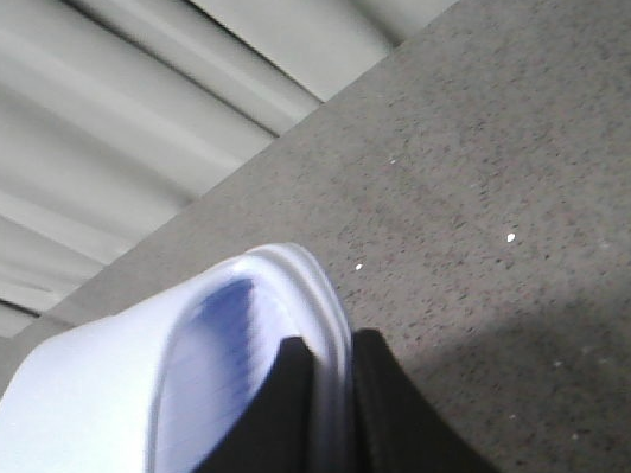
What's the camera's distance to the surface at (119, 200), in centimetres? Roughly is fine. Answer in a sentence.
The surface at (119, 200) has a depth from the camera of 75cm.
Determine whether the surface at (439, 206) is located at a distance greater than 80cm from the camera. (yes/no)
No
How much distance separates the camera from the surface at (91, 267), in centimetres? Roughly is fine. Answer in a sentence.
The distance between the lens and the surface at (91, 267) is 87cm.
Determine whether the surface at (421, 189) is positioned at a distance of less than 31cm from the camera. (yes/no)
No
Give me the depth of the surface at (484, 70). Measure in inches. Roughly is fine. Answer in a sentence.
The surface at (484, 70) appears at a camera distance of 18in.
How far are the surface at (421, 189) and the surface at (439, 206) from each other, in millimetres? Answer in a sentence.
The vector from the surface at (421, 189) to the surface at (439, 206) has a length of 29mm.
